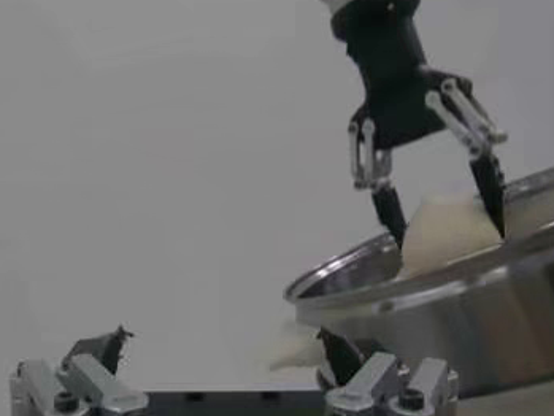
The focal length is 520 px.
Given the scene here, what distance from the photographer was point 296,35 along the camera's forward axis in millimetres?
790

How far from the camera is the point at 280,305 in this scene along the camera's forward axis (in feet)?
2.40

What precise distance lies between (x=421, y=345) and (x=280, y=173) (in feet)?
1.58

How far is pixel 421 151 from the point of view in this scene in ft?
2.74

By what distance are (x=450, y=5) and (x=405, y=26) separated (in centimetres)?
56.3

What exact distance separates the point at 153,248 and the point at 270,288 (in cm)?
17.2

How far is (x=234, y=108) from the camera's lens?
74.7 centimetres

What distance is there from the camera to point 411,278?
0.983ft

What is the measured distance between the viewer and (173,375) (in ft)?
2.22

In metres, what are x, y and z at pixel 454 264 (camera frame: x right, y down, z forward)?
(0.092, 0.030, 0.291)

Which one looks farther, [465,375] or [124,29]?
[124,29]

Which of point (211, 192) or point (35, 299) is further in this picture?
point (211, 192)

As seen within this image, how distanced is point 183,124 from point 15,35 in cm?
25.4

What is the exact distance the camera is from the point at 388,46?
39.5 cm

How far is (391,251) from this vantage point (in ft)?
1.70

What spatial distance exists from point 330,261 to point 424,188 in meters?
0.38

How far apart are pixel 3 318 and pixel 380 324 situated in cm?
51.1

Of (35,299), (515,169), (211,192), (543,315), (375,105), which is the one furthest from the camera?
(515,169)

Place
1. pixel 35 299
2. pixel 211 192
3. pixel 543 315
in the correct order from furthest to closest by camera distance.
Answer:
pixel 211 192 → pixel 35 299 → pixel 543 315

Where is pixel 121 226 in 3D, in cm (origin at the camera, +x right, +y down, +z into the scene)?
(-20.8, 2.4, 67.7)

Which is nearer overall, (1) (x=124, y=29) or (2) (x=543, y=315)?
(2) (x=543, y=315)

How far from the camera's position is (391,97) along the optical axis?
394 millimetres

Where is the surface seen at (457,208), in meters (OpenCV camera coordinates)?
(0.122, 0.001, 0.381)
